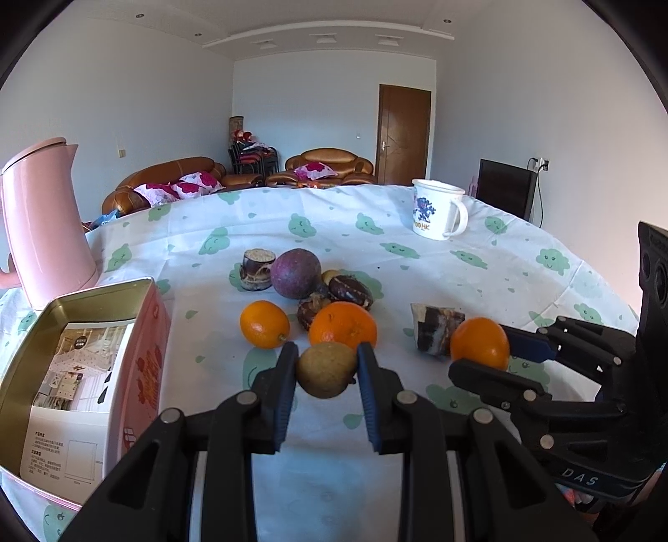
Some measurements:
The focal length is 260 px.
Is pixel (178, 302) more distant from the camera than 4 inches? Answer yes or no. yes
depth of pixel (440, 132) about 127.2 inches
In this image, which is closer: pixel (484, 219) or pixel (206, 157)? pixel (484, 219)
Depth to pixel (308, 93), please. about 133.2 inches
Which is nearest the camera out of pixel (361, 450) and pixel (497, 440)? pixel (497, 440)
